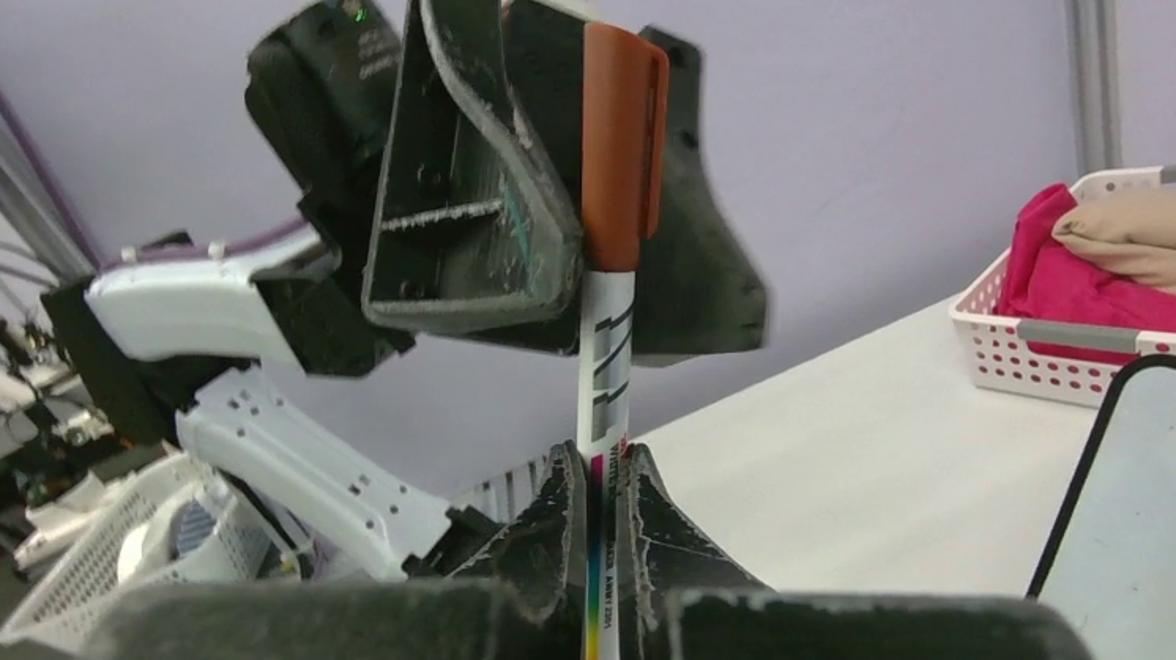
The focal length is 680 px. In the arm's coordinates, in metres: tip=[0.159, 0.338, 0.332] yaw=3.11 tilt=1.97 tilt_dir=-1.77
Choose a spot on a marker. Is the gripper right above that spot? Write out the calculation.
Marker: at (623, 62)
Where the gripper would land: (605, 456)
Gap right in the image ≈ 0.032 m
Gap up in the image ≈ -0.003 m
Image right, in the arm's axes = (cos(yaw), sin(yaw)) = (cos(3.11), sin(3.11)) = (-1.000, 0.032)
Image up, in the arm's axes = (-sin(yaw), cos(yaw)) = (-0.032, -1.000)
Move = gap right · image right + gap up · image up = 0.032 · (-1.000, 0.032) + (-0.003) · (-0.032, -1.000) = (-0.032, 0.004) m
New position = tip + move = (0.159, 0.338) + (-0.032, 0.004) = (0.127, 0.342) m
Length of the move = √((-0.032)² + 0.004²) = 0.032 m
Lined up (within 0.02 m)? 0.032 ≥ 0.02, so no
